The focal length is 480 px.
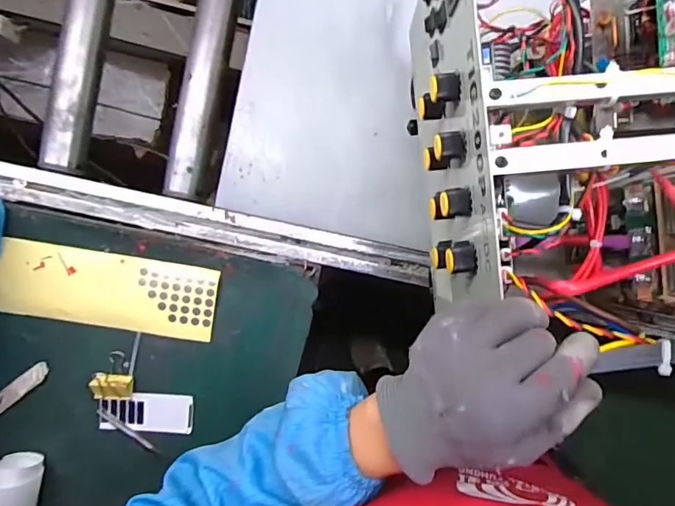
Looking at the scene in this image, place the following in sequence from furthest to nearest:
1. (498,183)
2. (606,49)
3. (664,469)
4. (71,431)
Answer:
(71,431) > (664,469) > (606,49) > (498,183)

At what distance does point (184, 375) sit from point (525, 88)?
47.8 centimetres

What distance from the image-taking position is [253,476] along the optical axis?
1.093 feet

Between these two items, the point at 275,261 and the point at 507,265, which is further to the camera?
the point at 275,261

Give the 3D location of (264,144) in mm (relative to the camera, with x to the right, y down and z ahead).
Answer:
(-85, -131, 596)

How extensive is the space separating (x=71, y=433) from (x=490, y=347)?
0.527 m

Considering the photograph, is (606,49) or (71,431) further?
(71,431)

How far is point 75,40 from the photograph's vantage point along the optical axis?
1.992ft

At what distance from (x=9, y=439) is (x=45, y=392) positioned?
0.204 feet

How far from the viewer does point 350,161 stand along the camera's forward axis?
602mm

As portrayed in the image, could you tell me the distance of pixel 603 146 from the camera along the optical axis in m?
0.284

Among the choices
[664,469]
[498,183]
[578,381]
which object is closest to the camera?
[578,381]

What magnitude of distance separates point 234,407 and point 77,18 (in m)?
0.492

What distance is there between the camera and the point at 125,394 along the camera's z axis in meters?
0.577

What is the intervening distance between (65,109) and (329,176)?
1.060 feet

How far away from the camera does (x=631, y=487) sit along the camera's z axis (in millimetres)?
517

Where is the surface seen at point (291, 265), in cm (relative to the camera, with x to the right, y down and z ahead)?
(-5.2, 1.6, 57.9)

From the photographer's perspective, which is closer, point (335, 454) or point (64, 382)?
point (335, 454)

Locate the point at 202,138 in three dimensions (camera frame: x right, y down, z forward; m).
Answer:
(-0.165, -0.142, 0.621)

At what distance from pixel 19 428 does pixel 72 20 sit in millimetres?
477

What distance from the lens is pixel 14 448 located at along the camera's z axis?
0.579m

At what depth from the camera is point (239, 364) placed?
56.3 centimetres

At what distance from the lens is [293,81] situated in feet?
1.982
